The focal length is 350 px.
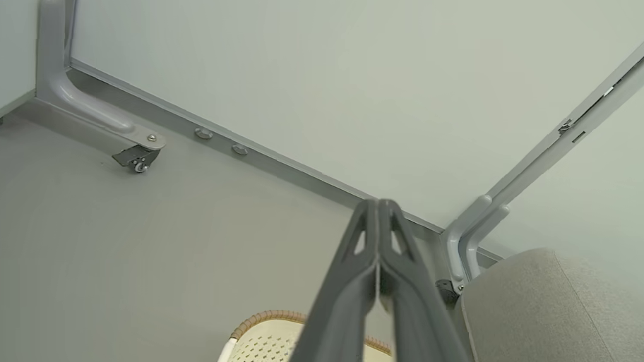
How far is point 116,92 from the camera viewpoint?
0.756m

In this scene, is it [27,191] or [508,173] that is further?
[508,173]

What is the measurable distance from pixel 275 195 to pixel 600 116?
0.742m

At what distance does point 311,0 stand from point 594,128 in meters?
0.655

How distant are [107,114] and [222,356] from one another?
0.474 meters

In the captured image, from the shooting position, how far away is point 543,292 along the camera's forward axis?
52.6 cm

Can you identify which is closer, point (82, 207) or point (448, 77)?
point (82, 207)

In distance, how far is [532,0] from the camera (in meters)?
0.566

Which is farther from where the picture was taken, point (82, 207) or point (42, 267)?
point (82, 207)

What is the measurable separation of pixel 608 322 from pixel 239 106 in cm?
74.9

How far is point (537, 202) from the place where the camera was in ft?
2.716

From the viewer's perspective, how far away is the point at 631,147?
70.9 centimetres

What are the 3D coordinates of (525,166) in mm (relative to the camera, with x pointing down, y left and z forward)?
(-35, -486, 776)

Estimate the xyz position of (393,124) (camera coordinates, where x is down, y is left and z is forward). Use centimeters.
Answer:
(-12.1, -15.4, 73.3)

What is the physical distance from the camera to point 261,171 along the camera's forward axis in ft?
2.783

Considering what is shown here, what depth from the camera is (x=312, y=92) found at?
0.703 metres

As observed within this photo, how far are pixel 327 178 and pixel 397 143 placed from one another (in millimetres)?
188

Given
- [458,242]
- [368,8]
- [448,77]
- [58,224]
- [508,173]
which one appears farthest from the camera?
[458,242]

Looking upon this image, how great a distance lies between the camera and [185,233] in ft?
2.083

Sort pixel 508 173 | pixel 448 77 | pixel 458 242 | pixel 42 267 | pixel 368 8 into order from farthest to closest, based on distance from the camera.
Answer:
pixel 458 242
pixel 508 173
pixel 448 77
pixel 368 8
pixel 42 267

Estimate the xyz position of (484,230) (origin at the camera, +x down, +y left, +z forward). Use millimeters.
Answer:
(131, -429, 868)

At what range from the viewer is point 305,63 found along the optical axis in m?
0.669

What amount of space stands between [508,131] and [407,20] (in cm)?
33.4
